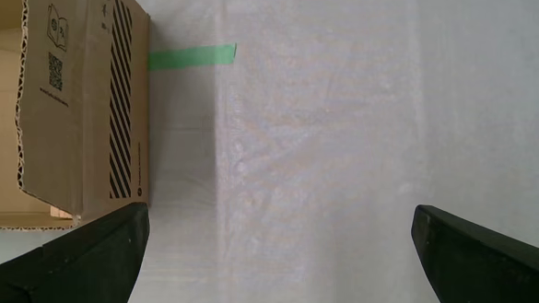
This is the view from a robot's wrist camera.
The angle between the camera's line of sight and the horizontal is 83°.
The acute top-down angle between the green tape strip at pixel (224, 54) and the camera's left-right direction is 2°.
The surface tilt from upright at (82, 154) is 7°.
